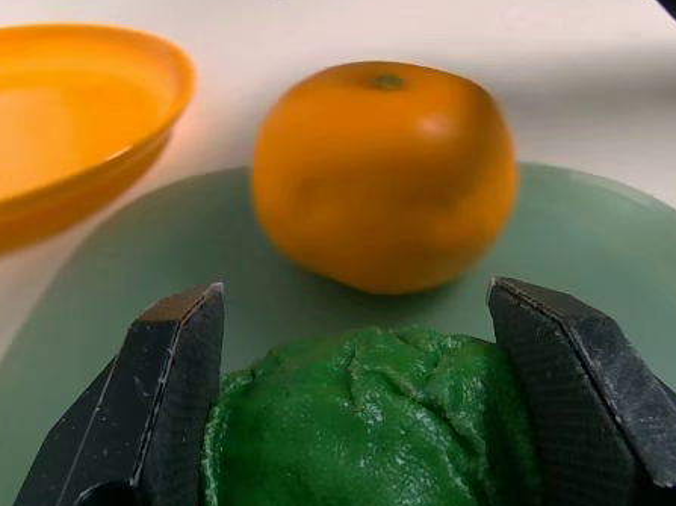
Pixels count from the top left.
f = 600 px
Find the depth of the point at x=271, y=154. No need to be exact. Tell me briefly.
Roughly 161 mm.
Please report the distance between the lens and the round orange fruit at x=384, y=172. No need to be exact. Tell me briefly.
It's 149 mm away.
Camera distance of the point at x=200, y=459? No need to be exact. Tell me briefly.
I'd estimate 79 mm.
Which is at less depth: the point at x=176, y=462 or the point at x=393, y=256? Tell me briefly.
Closer: the point at x=176, y=462
